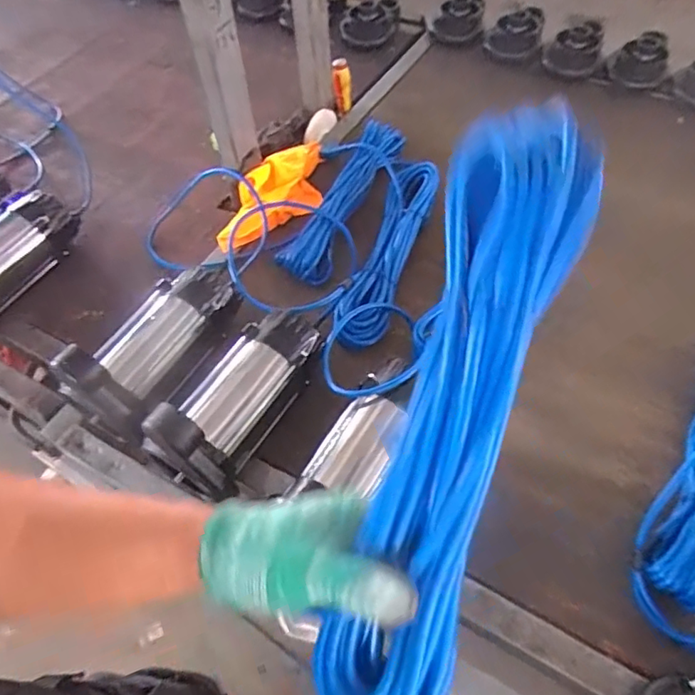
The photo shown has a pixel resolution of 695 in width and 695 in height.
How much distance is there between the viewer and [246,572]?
317 millimetres

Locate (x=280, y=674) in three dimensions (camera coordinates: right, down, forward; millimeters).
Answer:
(-148, 729, 1211)

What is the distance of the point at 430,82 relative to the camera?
109.0cm

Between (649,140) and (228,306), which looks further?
(649,140)

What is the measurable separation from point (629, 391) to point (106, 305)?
737 mm

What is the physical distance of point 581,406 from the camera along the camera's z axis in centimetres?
70.0

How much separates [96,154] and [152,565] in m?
0.913

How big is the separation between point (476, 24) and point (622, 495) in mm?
956

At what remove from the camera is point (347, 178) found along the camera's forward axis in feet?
2.875

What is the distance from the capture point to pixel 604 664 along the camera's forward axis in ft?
1.752

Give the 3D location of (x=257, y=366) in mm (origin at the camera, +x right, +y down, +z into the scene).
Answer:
(-108, 23, 652)

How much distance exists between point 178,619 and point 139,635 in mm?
98

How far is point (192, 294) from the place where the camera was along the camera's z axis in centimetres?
70.9

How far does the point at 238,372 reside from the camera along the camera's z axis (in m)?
0.647

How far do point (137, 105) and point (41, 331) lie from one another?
1.904 feet

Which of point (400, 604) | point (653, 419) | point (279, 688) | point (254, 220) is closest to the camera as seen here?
point (400, 604)

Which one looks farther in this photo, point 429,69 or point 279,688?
point 279,688

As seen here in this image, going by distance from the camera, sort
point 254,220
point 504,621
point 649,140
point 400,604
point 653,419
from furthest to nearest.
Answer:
point 649,140, point 254,220, point 653,419, point 504,621, point 400,604

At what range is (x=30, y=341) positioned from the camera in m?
0.794

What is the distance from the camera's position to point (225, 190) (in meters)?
0.926

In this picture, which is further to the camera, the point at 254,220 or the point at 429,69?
the point at 429,69

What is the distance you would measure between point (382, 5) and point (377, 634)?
4.033ft

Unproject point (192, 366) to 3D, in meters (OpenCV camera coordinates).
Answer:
(-0.202, 0.025, 0.710)
